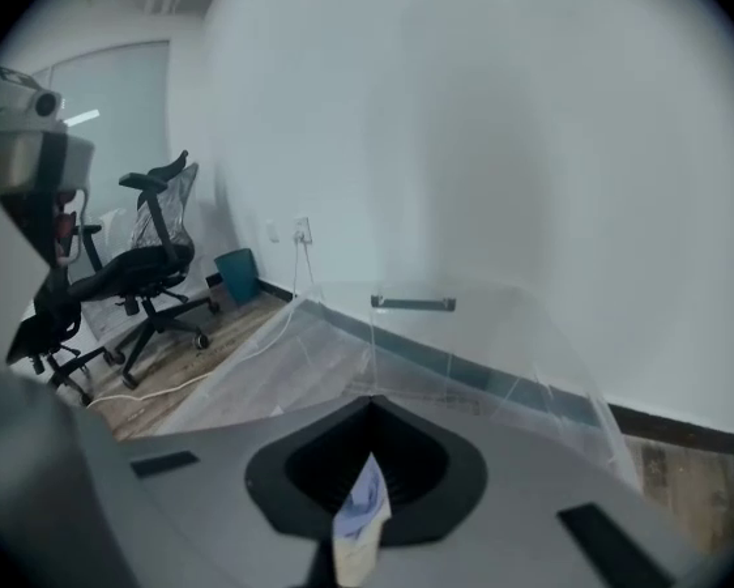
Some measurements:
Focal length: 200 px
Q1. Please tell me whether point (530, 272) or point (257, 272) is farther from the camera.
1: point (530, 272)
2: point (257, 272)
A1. 2: point (257, 272)

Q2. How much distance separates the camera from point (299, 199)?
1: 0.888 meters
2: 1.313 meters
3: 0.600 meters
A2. 3: 0.600 meters

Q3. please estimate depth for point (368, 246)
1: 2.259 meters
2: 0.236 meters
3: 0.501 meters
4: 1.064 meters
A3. 3: 0.501 meters

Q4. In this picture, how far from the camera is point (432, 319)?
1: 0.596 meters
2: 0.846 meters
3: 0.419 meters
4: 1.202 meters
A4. 3: 0.419 meters

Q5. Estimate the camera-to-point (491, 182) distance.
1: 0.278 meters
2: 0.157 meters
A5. 1: 0.278 meters

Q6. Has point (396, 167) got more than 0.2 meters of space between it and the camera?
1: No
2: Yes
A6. 2: Yes

